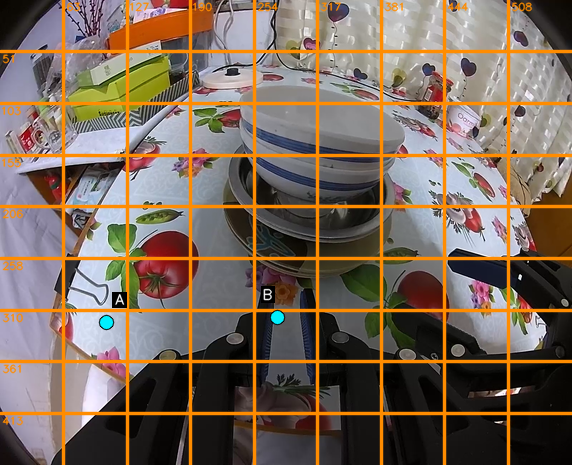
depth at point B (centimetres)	16.1
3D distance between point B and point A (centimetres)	15.7
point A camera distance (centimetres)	14.0
